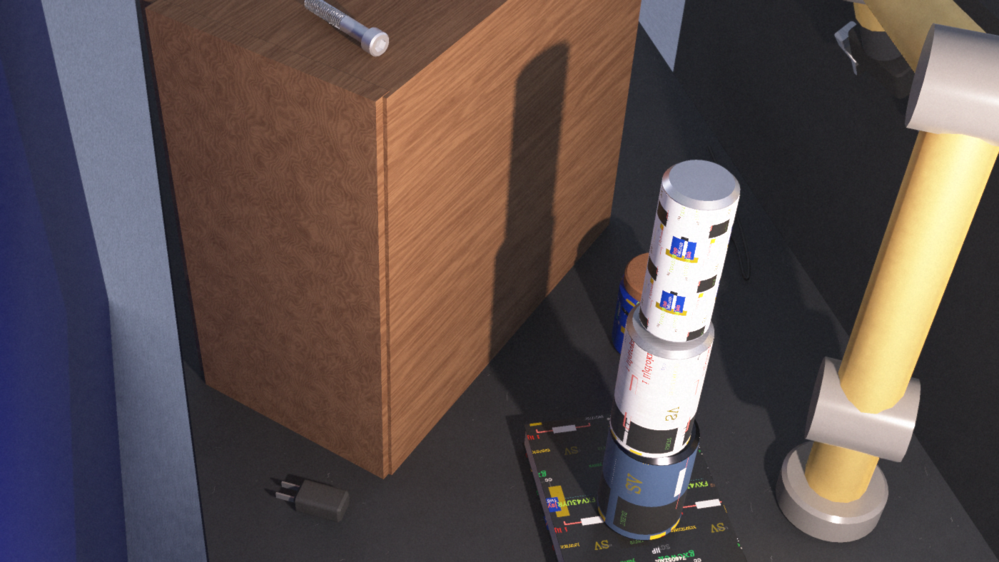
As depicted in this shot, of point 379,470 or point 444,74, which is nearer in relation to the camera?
point 444,74

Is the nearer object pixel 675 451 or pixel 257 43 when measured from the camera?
pixel 257 43

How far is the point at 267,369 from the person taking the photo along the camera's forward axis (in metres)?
1.134

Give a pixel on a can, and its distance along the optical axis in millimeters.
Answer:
[688, 249], 852 millimeters

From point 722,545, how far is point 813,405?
0.143m

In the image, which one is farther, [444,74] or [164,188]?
[164,188]

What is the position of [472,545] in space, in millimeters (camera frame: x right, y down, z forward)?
(-23, 231, 1088)

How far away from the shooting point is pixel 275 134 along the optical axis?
0.933m

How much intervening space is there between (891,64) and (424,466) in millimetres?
671

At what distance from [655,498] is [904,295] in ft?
0.848

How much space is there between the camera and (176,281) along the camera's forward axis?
131.3cm

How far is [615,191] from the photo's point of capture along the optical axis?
146.2 centimetres

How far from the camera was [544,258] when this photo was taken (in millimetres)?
1271

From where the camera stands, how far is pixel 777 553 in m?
1.099

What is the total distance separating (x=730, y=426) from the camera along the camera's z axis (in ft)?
3.949

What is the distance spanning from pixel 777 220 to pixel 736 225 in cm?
49.6

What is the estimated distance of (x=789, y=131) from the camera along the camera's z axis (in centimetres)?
182.0

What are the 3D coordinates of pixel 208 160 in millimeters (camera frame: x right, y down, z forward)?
(-233, -96, 997)

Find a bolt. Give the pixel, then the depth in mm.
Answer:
[351,27], 899 mm
